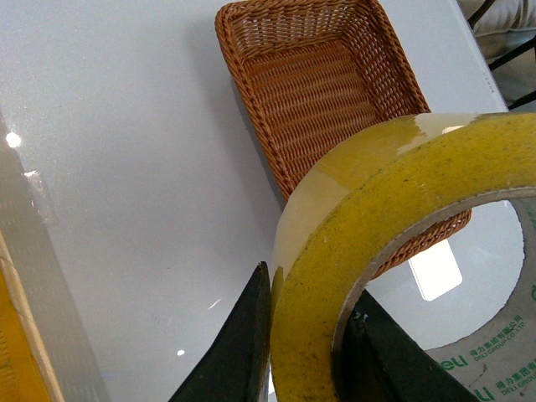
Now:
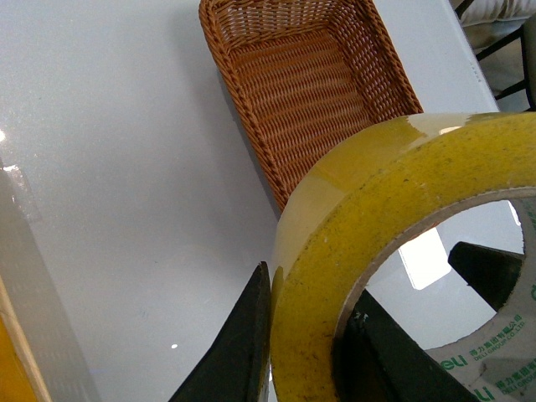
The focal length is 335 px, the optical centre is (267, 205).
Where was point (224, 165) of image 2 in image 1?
[237, 173]
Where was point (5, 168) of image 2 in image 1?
[26, 174]
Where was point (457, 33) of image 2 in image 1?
[470, 43]
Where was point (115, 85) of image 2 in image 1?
[132, 94]
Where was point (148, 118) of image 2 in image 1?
[163, 126]
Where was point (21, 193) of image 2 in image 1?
[40, 197]
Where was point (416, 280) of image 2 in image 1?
[426, 291]
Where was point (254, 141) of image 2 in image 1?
[267, 150]
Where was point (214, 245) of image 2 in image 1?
[226, 252]
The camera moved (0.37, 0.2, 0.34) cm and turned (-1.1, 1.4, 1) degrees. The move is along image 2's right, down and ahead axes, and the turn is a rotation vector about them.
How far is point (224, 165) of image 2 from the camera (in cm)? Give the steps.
In image 1: (237, 173)
Lens distortion: small
With the camera's turn undone = (237, 173) rotated by (1.1, -1.4, -1) degrees = (228, 167)
Parallax in x = 228 - 224 = 4 px, too small to triangulate
Depth ≈ 39.6 cm
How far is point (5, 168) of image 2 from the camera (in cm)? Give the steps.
In image 1: (26, 174)
Lens distortion: small
With the camera's turn undone = (26, 174) rotated by (1.1, -1.4, -1) degrees = (12, 171)
Parallax in x = 12 - 5 = 7 px, too small to triangulate
Depth ≈ 31.9 cm
